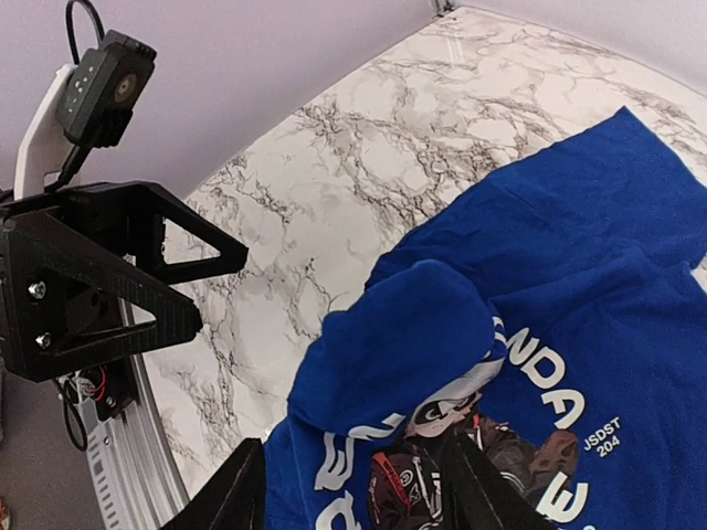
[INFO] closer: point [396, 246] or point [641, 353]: Point [641, 353]
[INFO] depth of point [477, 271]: 29.3 cm
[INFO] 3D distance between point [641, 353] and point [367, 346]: 21.3 cm
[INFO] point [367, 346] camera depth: 14.2 cm
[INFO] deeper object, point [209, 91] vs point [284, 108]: Point [284, 108]
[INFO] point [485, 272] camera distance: 29.0 cm
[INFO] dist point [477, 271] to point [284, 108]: 44.9 cm
